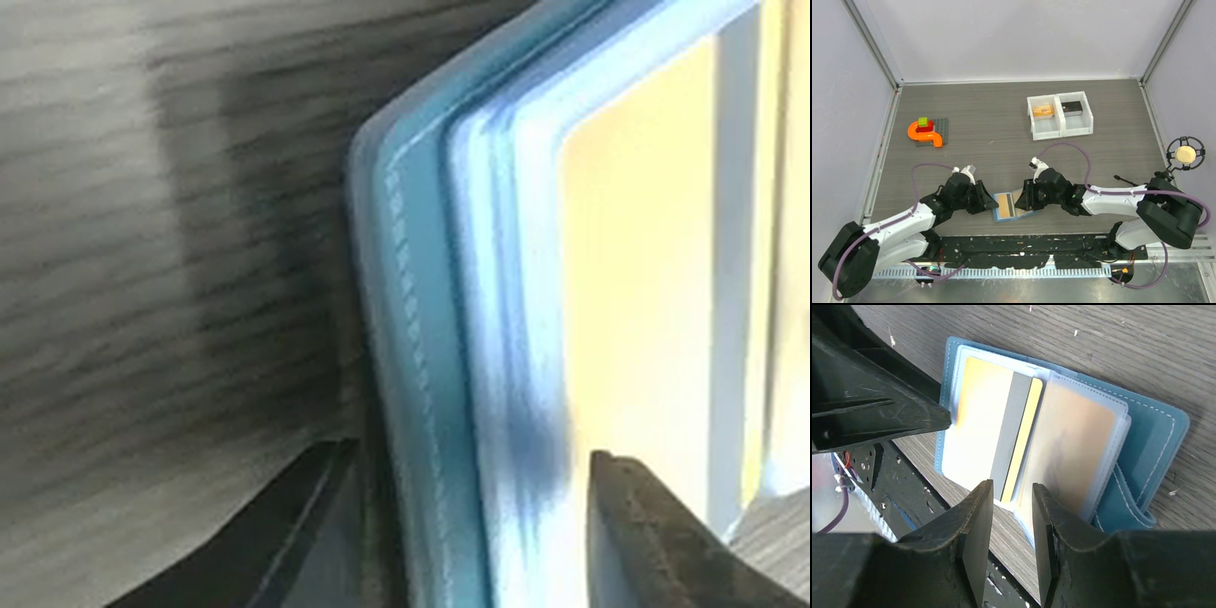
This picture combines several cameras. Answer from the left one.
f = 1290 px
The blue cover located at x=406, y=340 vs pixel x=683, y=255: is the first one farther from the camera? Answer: nope
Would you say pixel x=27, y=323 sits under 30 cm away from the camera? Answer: yep
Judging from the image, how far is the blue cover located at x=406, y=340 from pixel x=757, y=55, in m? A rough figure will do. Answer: ~0.06 m
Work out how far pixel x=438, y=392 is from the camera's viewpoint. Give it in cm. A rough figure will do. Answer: ~14 cm
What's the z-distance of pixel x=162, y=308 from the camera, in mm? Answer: ~136 mm
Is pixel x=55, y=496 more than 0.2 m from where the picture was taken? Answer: nope
